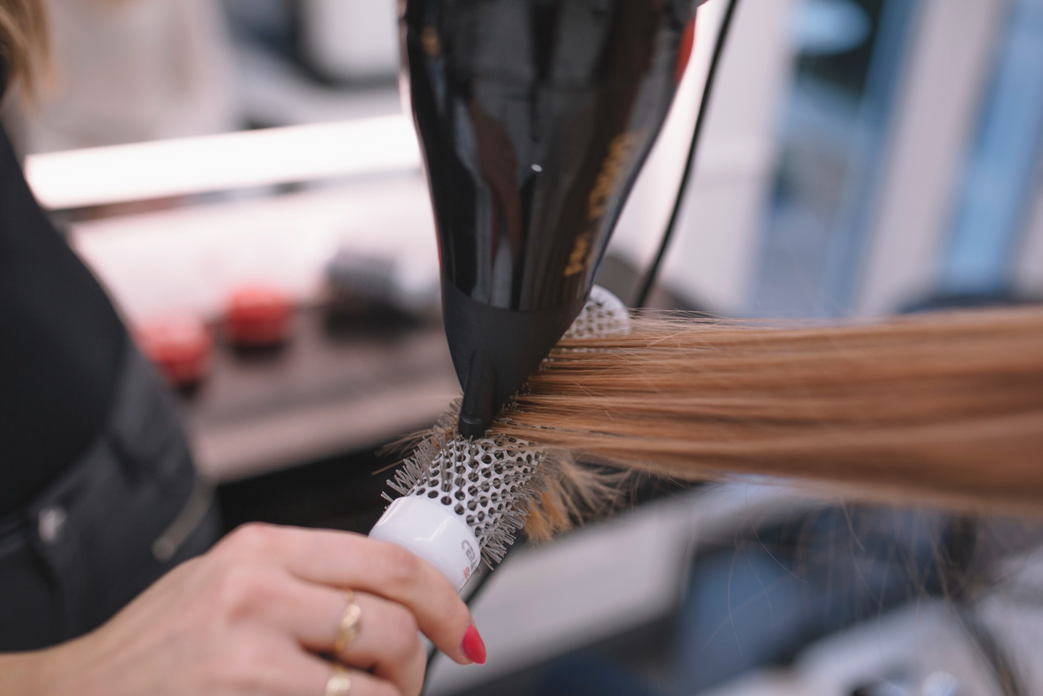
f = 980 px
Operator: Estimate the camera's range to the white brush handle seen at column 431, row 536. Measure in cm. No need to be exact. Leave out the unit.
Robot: 34
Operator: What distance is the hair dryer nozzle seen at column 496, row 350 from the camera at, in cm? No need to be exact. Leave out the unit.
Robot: 34
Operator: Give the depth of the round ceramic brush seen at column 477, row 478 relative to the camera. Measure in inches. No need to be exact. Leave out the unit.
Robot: 14
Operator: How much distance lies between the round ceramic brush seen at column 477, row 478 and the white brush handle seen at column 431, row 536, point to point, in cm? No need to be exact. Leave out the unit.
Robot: 3
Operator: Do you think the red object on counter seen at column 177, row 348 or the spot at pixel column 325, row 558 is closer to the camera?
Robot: spot at pixel column 325, row 558
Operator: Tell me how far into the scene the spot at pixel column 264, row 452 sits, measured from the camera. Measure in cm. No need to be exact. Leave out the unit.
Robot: 83
